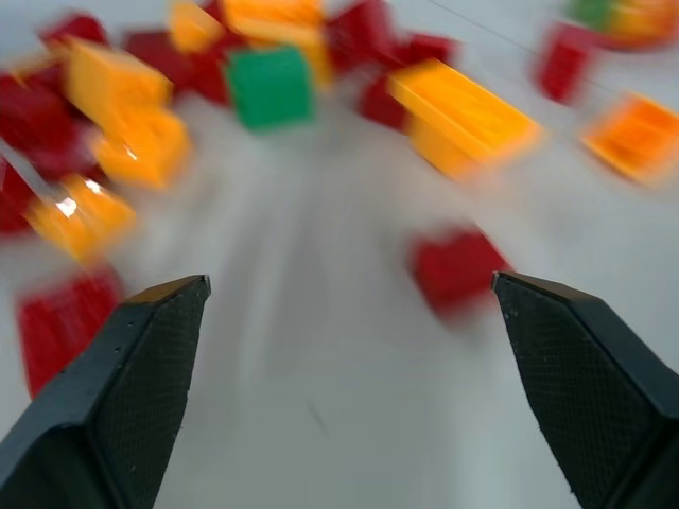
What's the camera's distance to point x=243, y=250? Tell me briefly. 17.7 cm.
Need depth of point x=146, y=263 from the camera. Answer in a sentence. The depth is 17.3 cm.
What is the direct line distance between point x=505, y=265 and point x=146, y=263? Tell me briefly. Close to 14.1 cm.
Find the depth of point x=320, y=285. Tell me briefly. Maybe 16.6 cm.
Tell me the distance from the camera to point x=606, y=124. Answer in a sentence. That's 20.9 cm.
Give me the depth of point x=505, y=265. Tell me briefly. 15.2 cm.
